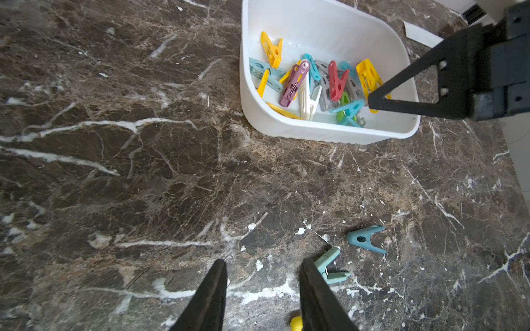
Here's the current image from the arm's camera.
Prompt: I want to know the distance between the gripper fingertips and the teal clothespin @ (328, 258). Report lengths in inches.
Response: 6.1

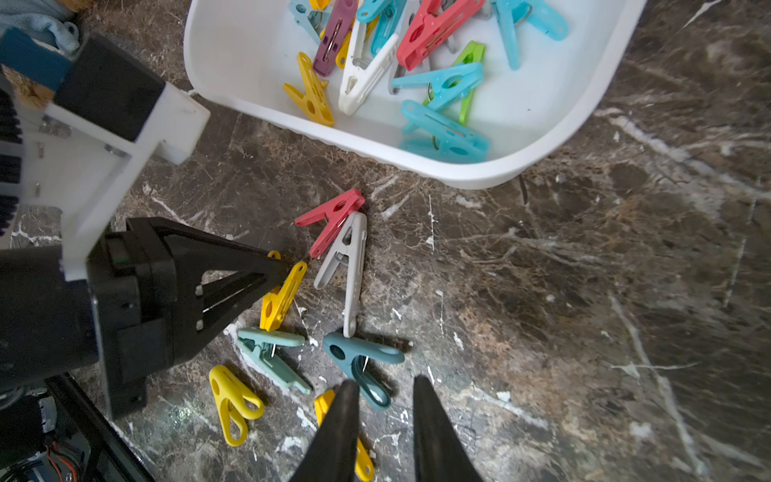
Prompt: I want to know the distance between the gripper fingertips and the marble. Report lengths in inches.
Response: 4.7

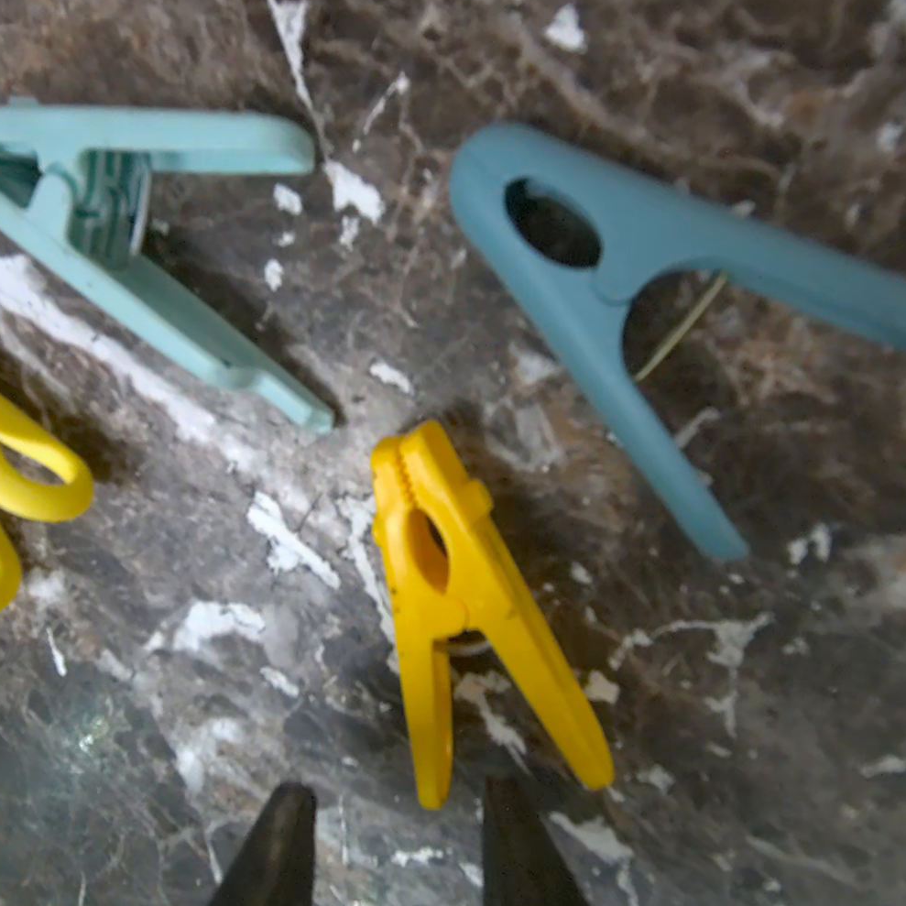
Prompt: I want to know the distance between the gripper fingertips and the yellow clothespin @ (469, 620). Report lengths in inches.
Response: 1.3

